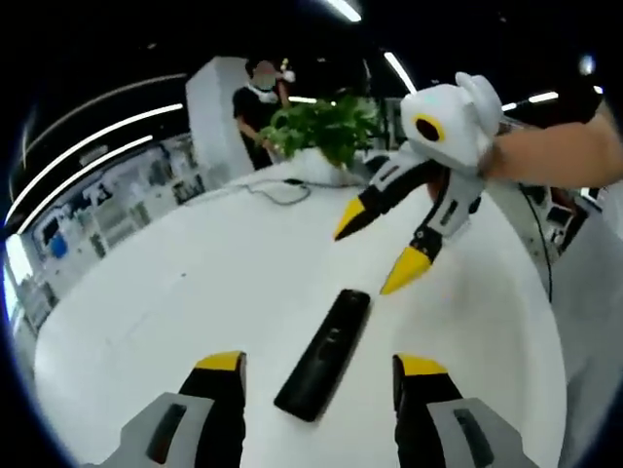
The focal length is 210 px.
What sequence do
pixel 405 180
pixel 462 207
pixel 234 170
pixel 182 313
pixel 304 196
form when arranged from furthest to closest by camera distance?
pixel 234 170 > pixel 304 196 > pixel 182 313 > pixel 405 180 > pixel 462 207

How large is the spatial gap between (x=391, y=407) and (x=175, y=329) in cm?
29.1

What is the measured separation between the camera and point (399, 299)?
241mm

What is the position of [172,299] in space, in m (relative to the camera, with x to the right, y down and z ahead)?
(-0.251, 0.092, 0.276)

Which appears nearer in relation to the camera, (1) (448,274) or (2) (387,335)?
(2) (387,335)

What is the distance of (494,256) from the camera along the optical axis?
267mm

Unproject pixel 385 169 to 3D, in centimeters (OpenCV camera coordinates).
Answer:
(6.9, -8.0, 19.8)

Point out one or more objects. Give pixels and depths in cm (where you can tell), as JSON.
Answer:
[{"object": "white round table", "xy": [176, 292], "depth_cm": 28.9}, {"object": "person", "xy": [255, 107]}, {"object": "leafy green plant", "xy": [326, 127], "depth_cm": 52.2}, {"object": "black cable", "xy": [293, 182]}, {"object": "bare forearm", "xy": [554, 151]}, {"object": "remote control", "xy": [324, 354], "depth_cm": 18.2}]

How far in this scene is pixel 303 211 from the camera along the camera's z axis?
48.2 cm

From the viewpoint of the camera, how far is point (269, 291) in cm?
28.0

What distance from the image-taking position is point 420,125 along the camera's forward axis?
0.440 ft

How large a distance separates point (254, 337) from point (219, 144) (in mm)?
2329

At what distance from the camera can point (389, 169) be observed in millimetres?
196

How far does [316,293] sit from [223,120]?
2.284 meters

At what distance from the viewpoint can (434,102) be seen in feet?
0.377

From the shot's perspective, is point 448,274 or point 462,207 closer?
point 462,207

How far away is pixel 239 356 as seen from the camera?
91mm

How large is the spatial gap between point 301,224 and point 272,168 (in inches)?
27.29
